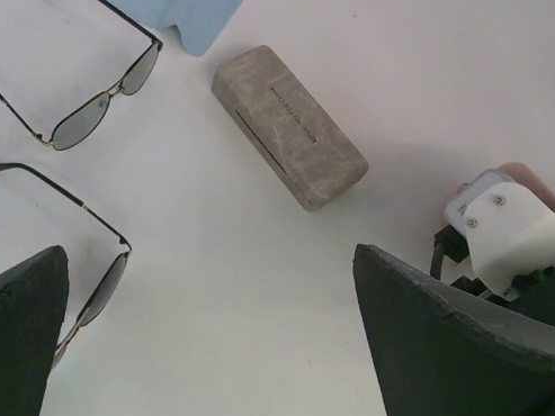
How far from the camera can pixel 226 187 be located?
434 millimetres

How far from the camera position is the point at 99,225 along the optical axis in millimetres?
385

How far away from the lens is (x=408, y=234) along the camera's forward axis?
474 millimetres

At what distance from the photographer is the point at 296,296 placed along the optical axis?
1.364ft

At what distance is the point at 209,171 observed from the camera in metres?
0.435

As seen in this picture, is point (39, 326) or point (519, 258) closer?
point (39, 326)

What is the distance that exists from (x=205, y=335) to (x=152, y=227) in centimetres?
9.9

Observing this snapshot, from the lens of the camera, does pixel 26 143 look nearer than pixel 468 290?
No

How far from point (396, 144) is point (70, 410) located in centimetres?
38.5

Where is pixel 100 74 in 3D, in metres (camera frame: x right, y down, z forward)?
(-0.167, -0.126, 0.438)

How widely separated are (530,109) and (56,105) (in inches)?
20.39

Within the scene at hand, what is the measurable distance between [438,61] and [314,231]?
0.276 m

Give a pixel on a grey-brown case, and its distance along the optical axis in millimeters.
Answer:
(289, 141), 434 millimeters

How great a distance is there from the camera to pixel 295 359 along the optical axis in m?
0.395

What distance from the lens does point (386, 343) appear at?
127 millimetres

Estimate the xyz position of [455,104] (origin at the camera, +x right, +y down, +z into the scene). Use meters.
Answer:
(0.193, -0.115, 0.560)

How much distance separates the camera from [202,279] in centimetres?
39.5
